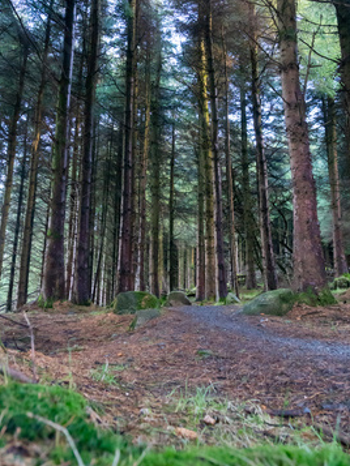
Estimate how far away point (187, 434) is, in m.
1.584
